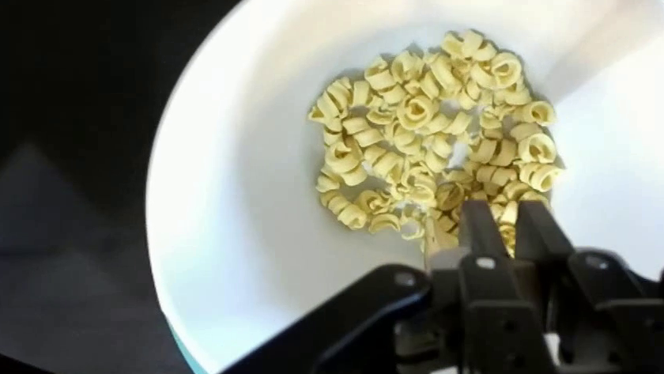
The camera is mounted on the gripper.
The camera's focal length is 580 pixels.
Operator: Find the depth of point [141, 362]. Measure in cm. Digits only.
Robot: 56.6
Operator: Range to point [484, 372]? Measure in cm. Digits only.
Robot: 8.6
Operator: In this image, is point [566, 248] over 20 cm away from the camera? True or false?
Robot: False
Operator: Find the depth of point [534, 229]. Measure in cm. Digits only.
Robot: 14.6
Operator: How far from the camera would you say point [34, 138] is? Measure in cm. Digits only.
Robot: 47.8
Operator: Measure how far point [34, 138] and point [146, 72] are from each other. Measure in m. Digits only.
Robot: 0.110
